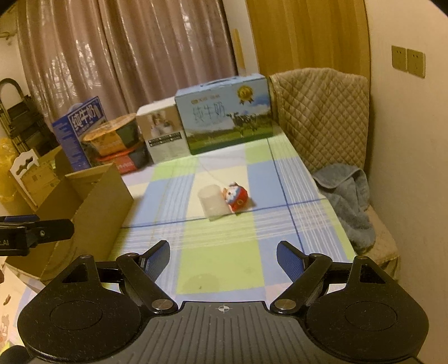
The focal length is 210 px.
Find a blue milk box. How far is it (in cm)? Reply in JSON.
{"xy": [227, 111], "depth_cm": 58.8}
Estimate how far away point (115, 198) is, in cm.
46.0
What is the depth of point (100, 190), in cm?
40.5
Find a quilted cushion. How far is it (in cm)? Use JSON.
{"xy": [319, 106], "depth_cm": 66.6}
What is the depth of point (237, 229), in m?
0.405
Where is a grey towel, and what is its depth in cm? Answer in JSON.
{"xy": [343, 183], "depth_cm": 72.6}
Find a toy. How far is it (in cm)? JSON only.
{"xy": [235, 195], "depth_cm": 42.0}
